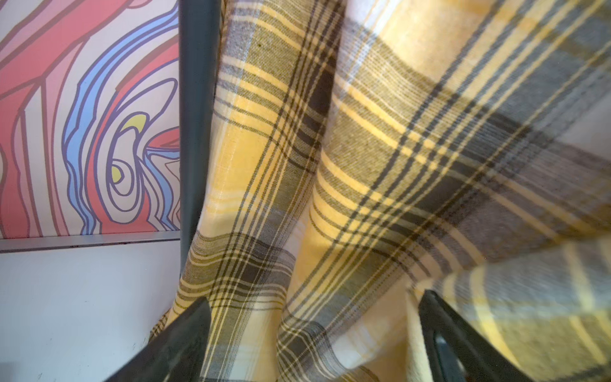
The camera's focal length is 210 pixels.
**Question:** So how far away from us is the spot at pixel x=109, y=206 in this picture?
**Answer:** 407 mm.

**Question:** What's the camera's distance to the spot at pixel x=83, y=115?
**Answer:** 310 mm.

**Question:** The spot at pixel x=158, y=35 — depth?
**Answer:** 284 mm.

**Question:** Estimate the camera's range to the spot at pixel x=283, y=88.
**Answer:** 130 mm.

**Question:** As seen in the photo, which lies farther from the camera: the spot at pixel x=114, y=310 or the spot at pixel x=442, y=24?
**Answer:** The spot at pixel x=114, y=310.

